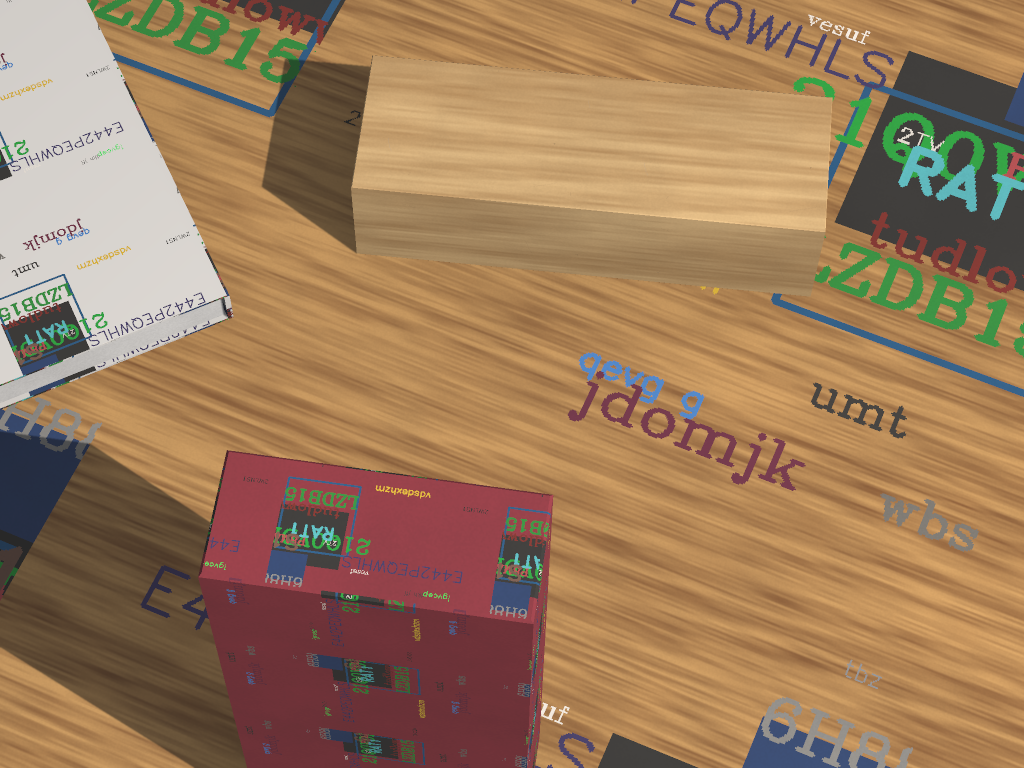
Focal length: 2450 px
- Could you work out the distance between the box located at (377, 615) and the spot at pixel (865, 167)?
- 35.6cm
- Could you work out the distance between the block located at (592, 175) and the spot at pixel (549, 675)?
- 17.7cm
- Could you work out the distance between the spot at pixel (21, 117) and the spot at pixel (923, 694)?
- 38.8cm
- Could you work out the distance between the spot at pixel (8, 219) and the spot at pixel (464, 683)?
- 30.6cm
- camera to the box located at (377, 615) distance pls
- 64.0cm
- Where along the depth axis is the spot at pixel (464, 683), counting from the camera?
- 67.4cm
